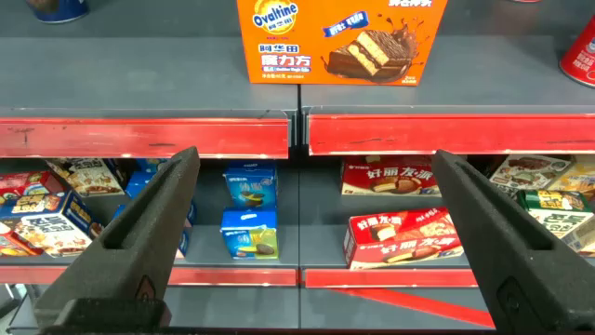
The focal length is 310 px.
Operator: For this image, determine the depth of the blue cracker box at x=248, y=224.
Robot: 53.5 cm.
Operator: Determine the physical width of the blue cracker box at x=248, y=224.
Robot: 9.4 cm.
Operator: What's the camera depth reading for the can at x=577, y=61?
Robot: 31.2 cm.
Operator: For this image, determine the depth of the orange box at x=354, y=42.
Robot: 28.5 cm.
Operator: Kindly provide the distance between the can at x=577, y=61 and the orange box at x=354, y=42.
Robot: 23.7 cm.
